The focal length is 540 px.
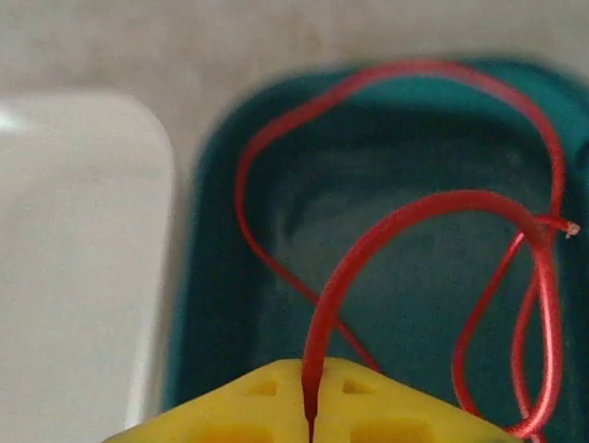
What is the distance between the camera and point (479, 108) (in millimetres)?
223

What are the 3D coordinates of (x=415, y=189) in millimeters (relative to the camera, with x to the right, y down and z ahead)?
(58, -15, 253)

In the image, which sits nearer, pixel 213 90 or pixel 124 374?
pixel 124 374

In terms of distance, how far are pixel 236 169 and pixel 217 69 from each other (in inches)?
4.09

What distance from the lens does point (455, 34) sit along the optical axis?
274mm

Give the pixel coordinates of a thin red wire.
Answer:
(410,212)

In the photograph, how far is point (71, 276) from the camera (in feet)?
0.961

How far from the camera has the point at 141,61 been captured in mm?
325

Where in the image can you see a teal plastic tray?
[190,305]

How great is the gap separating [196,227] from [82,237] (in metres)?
0.117

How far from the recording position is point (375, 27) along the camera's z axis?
0.288m

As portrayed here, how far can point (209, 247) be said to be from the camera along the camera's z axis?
219mm

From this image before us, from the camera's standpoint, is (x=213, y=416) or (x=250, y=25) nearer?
(x=213, y=416)

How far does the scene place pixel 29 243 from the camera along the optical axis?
305 millimetres

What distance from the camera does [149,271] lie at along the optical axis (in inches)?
10.99

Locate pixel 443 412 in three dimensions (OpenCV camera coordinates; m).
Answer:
(0.020, 0.026, 0.073)

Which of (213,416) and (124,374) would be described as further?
(124,374)

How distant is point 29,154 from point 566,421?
0.297 metres

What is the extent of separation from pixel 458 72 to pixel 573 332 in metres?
0.116
